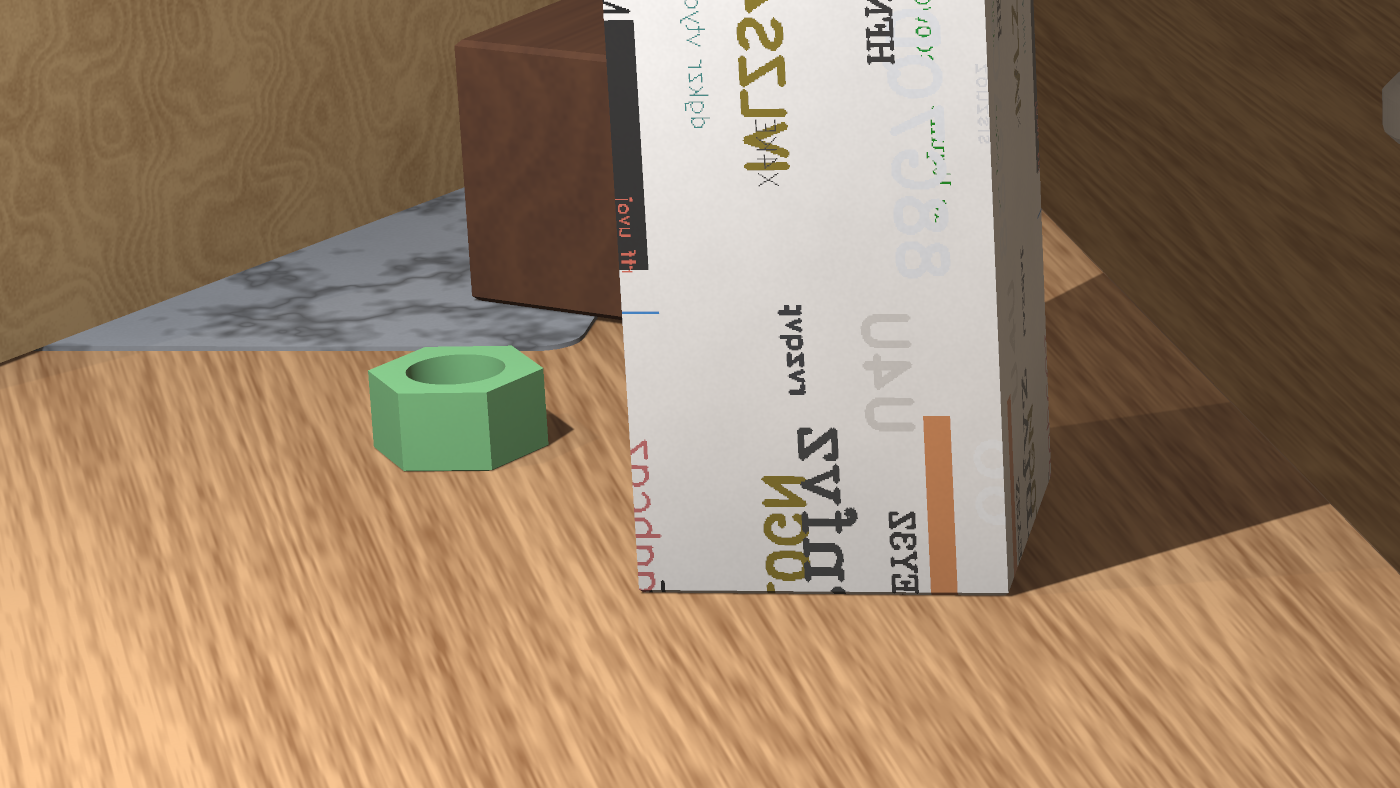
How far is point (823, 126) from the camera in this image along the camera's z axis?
101.0 cm

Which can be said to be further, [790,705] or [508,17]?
[508,17]

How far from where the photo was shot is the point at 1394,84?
8.671 ft

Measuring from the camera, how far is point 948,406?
3.356 feet

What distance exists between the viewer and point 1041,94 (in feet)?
14.68

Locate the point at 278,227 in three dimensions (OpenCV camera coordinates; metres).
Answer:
(-0.099, -0.039, 1.278)

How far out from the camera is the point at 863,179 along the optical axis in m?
1.01

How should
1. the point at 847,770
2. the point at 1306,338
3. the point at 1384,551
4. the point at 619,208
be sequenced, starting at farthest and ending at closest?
the point at 1306,338
the point at 1384,551
the point at 619,208
the point at 847,770

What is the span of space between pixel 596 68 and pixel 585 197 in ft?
0.10

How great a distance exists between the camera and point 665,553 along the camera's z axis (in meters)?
1.04

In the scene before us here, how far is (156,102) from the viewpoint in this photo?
1238 mm

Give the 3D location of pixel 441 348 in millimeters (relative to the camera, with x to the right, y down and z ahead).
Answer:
(-54, -10, 1148)

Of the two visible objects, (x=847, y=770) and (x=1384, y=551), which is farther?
(x=1384, y=551)

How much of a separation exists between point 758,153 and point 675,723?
0.363ft

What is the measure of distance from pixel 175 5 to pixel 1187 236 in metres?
2.86

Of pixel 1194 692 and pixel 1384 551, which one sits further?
pixel 1384 551

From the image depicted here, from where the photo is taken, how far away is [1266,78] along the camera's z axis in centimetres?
448.4

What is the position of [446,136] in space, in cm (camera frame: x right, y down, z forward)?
(-6.1, -6.2, 132.1)

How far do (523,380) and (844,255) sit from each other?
0.13 m

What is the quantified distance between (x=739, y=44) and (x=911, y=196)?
0.04m

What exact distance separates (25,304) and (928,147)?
28.3 cm

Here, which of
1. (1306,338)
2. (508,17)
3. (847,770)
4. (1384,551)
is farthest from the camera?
(1306,338)

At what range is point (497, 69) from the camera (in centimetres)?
121.3
